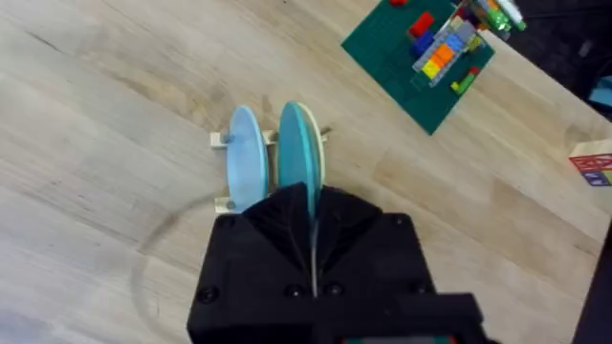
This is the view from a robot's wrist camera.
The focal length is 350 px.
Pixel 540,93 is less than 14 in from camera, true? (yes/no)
no
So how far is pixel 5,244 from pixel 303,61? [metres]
0.344 m
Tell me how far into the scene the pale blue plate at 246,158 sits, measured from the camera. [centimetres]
31.3 cm
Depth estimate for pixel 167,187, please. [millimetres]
358 mm
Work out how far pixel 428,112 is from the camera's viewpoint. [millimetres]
446 mm
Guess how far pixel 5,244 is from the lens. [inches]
12.5 in
